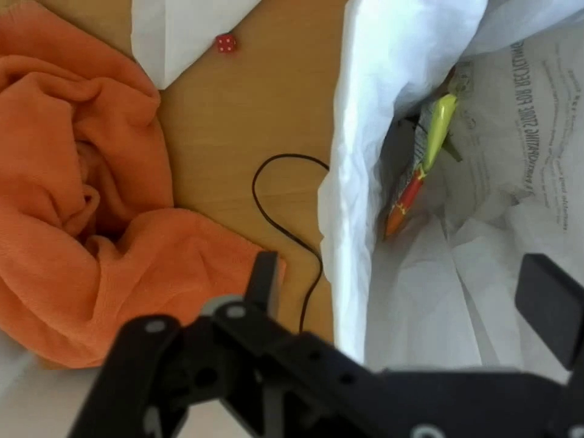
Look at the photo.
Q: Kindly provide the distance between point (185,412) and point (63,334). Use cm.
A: 33.7
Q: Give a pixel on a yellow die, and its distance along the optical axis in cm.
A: no yellow die in this image
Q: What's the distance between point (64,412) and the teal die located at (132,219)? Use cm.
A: teal die not visible
